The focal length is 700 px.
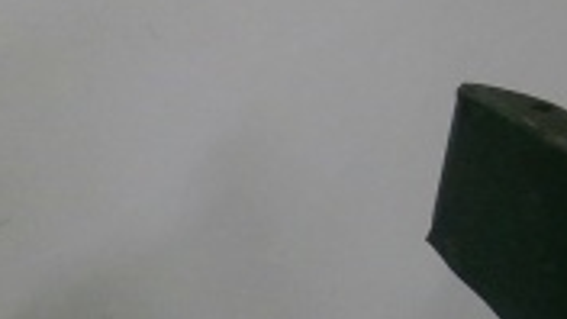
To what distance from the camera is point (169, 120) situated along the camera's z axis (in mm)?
166

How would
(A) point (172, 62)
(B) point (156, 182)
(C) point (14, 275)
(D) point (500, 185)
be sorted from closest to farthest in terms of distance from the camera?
(D) point (500, 185) < (C) point (14, 275) < (B) point (156, 182) < (A) point (172, 62)

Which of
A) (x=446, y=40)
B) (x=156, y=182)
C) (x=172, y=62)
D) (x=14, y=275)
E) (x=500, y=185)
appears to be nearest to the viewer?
(x=500, y=185)

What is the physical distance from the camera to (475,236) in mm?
107

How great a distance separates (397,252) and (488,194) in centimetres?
6.4

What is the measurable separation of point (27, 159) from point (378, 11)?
0.362ft

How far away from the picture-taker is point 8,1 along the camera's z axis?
0.559ft

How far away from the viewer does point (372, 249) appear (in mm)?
164

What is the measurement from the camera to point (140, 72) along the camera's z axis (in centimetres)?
17.1

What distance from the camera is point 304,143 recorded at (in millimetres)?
175

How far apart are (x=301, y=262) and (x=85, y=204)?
4.9 centimetres

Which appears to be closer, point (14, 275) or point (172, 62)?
point (14, 275)

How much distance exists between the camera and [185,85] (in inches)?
6.81

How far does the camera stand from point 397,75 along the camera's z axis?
19.7 cm

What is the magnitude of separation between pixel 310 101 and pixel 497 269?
88 mm

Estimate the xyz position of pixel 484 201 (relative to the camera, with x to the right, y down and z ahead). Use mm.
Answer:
(27, 6, 105)

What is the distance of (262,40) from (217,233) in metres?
0.060

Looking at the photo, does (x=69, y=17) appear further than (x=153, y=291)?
Yes

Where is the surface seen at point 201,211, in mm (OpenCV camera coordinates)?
(-19, 12, 155)

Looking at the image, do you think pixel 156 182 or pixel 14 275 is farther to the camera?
pixel 156 182

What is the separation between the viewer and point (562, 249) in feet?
0.302

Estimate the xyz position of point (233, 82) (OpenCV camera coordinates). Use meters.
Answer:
(-0.013, -0.019, 0.179)
